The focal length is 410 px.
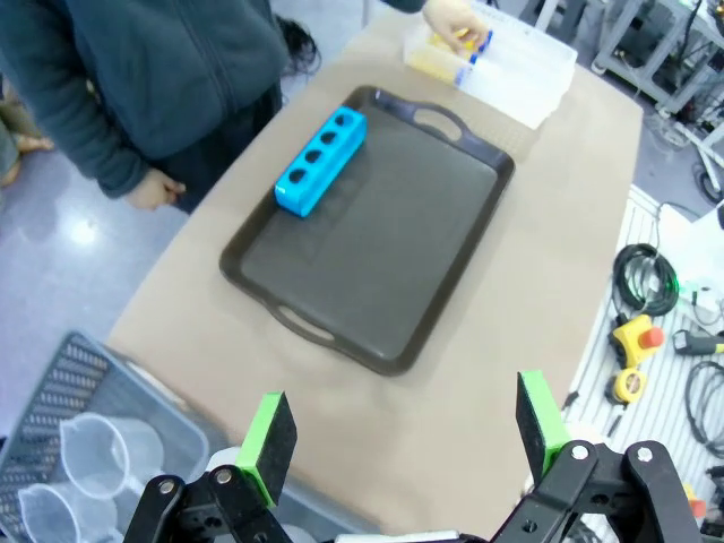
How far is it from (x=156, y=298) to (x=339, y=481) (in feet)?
1.141

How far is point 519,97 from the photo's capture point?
0.611 m

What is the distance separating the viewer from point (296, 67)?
1802 mm

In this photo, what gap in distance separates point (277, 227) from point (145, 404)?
0.997 feet

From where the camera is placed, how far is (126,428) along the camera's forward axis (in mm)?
380

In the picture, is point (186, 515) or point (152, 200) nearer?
point (186, 515)

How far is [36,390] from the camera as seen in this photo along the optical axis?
1.151 ft

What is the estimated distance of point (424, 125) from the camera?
63.6 centimetres

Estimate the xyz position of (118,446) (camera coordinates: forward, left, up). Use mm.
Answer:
(446, 328, -224)

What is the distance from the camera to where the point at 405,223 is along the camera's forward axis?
0.577m

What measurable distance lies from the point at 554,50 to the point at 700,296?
60.5 centimetres

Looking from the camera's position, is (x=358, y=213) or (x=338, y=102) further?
(x=338, y=102)

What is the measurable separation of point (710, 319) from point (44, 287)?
230.1cm

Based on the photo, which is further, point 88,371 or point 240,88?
point 240,88

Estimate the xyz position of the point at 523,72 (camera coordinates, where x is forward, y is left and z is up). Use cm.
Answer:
(70.7, -31.5, 40.7)

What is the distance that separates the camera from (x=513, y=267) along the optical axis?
57.3 centimetres

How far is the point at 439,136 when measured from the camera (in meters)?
0.631

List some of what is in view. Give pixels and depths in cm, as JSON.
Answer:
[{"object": "rack", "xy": [321, 160], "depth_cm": 53.8}, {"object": "tray", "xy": [373, 226], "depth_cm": 57.3}]
